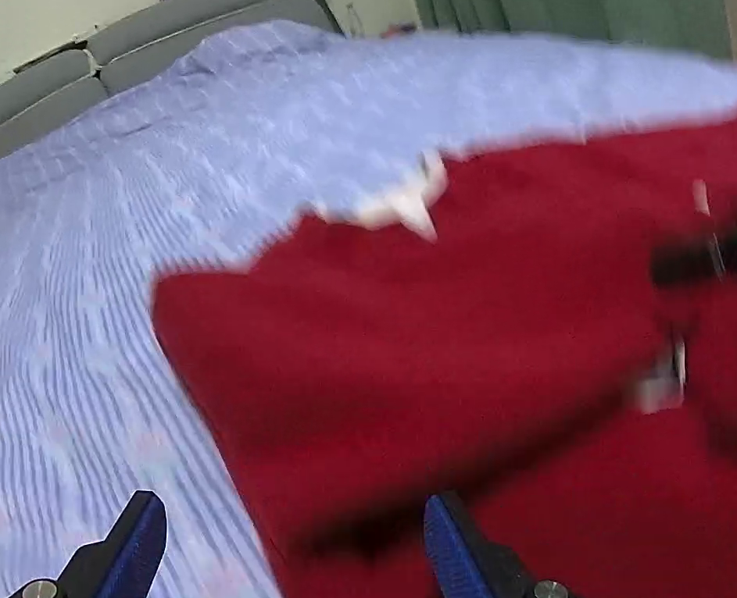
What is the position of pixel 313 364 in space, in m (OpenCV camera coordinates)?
(-0.018, 0.022, 0.157)

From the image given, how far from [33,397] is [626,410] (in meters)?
0.311

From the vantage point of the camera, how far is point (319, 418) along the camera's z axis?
14.8cm

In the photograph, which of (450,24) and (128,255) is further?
(450,24)

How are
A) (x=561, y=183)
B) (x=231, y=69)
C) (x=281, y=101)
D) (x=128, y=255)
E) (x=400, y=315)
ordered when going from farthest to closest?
(x=231, y=69) → (x=281, y=101) → (x=128, y=255) → (x=561, y=183) → (x=400, y=315)

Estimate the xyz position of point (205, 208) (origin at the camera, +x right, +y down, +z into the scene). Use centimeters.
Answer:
(-13.8, -8.3, 39.8)

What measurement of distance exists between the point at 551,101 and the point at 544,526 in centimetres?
45.6

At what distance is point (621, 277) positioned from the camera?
0.626 ft

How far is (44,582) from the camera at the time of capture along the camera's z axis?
0.059 m

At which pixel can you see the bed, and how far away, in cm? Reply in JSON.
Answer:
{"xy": [26, 314], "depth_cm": 33.6}

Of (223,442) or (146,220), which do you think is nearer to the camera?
(223,442)

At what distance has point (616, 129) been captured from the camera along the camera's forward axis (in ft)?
1.207

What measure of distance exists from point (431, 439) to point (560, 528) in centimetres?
5.1

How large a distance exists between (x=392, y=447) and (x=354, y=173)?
279 mm

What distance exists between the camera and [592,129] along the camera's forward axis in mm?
379

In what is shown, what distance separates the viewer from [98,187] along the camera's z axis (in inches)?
24.49

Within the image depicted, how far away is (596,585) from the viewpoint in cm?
11.1

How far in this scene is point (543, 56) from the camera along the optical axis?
658mm
